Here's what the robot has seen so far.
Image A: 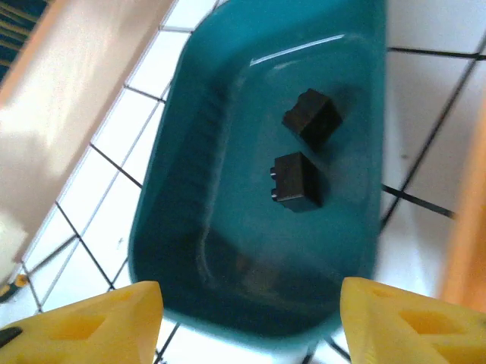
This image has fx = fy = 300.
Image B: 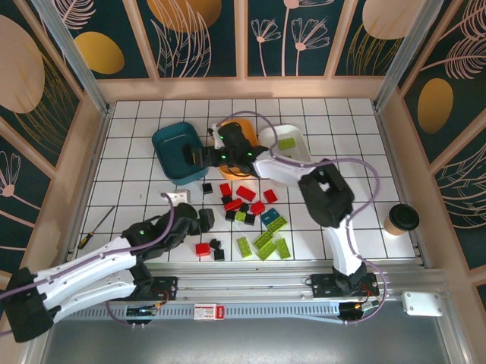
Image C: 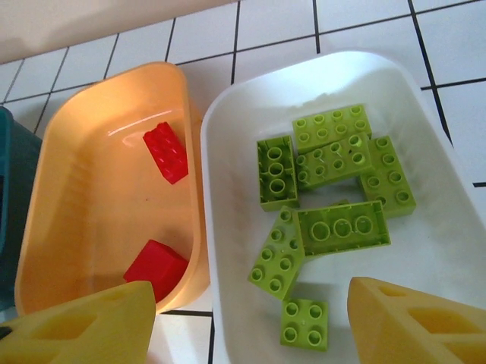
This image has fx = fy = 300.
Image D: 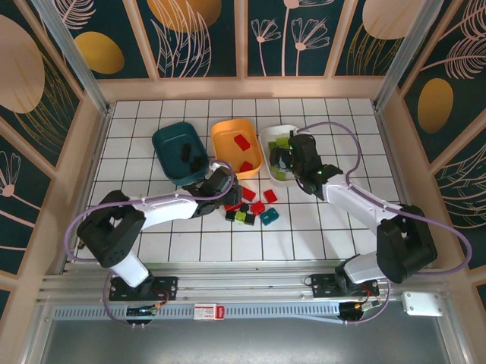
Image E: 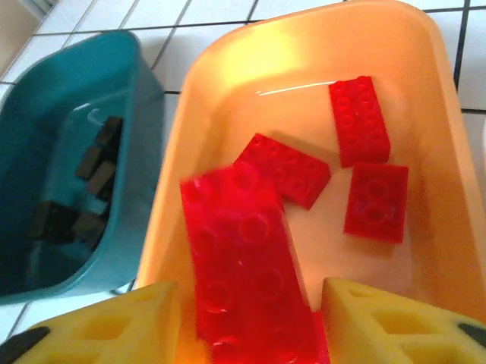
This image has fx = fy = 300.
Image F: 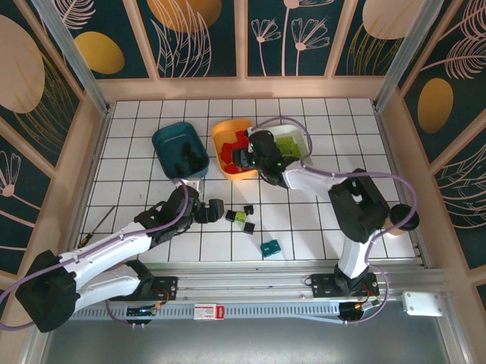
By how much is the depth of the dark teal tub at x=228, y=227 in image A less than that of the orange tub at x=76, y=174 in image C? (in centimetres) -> 8 cm.
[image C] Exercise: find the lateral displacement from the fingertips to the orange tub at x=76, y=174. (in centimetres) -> 18 cm left.
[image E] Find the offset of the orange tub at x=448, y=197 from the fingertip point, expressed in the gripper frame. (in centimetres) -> 10 cm right, 0 cm up, 6 cm forward.
